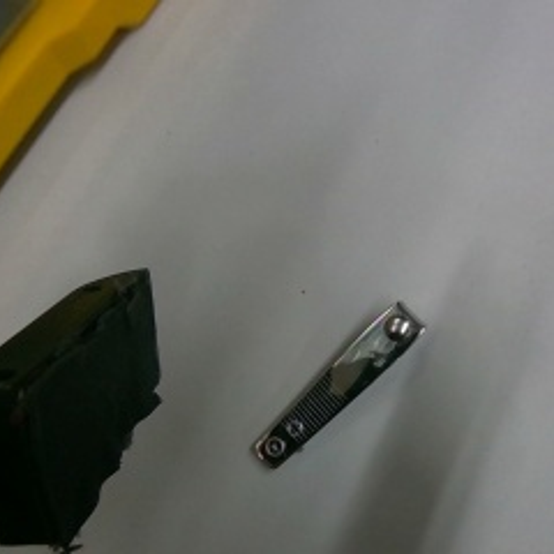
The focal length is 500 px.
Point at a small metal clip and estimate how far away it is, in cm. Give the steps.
Position in the image: (395, 328)
Edge pixels: (265, 460), (410, 315)
Span in pixels = sqrt((410 - 265)^2 + (460 - 315)^2) = 205 px
True span: about 5.7 cm
Depth = focal length * true span / span in pixels = 500 * 5.7 / 205 = 13.9 cm
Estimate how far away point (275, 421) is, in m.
0.14
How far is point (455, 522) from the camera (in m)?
0.13
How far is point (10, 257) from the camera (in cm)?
15.8
